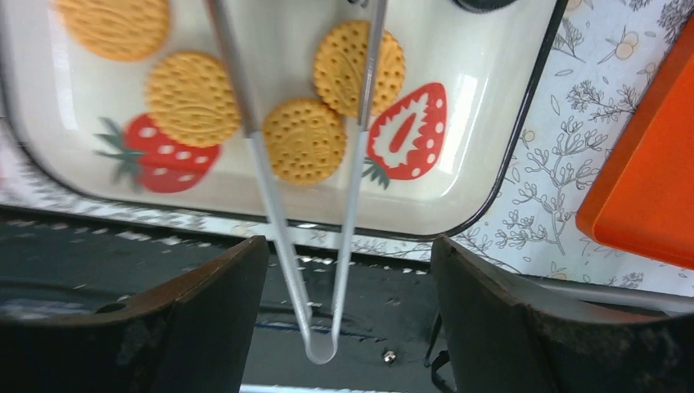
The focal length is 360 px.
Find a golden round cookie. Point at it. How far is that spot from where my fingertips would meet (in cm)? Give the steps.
Where the fingertips would meet: pixel (348, 244), depth ≈ 14.9 cm
Golden round cookie: pixel (119, 28), depth ≈ 16.4 cm
Forward = object depth - fingertip depth = 16.4 - 14.9 = 1.5 cm
Right of the fingertips ≈ -10.8 cm
Down from the fingertips ≈ -9.9 cm
Total distance = √(forward² + right² + down²) = √(1.5² + (-10.8)² + (-9.9)²) = 14.7 cm
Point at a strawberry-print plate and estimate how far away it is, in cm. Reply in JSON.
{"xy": [444, 133], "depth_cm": 21.1}
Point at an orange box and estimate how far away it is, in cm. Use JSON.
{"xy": [634, 216], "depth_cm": 25.1}
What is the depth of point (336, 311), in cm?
25.4
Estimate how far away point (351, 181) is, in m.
0.216
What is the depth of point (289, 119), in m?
0.191
